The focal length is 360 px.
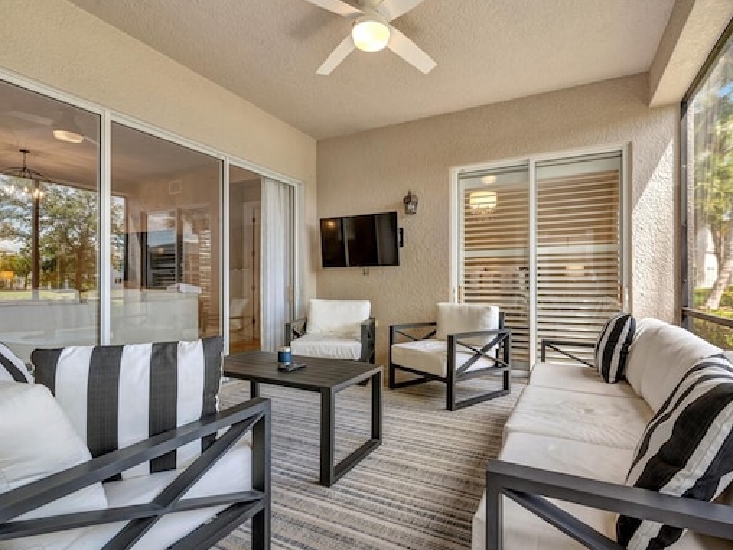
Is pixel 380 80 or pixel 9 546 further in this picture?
pixel 380 80

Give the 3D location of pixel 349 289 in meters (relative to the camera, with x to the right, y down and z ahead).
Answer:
(-0.19, 0.18, 4.63)

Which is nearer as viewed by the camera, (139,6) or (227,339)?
(139,6)

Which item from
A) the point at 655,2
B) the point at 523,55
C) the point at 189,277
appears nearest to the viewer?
the point at 655,2

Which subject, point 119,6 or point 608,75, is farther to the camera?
point 608,75

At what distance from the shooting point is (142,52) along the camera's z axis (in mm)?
2894

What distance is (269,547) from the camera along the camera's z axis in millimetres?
1425

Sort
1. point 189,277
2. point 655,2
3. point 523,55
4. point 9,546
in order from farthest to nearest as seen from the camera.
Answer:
point 189,277 > point 523,55 > point 655,2 > point 9,546

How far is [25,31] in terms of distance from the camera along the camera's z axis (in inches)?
90.9

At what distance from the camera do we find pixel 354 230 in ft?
14.5

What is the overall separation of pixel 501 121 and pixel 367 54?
163 centimetres

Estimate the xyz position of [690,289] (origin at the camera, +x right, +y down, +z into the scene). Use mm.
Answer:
(2760, 122, 2901)

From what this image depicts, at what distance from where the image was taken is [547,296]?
3.60m

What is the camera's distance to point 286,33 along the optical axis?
2.67 m

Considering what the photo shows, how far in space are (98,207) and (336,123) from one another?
2.56m

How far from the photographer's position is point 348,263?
445cm

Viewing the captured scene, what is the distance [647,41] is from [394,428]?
11.3 ft

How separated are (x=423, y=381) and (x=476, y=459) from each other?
121cm

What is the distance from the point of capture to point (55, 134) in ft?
8.51

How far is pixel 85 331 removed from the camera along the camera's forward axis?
8.82 ft

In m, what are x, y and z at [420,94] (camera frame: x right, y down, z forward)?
(0.55, -1.79, 3.51)

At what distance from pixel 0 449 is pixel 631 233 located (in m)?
4.04

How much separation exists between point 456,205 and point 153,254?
3022 millimetres
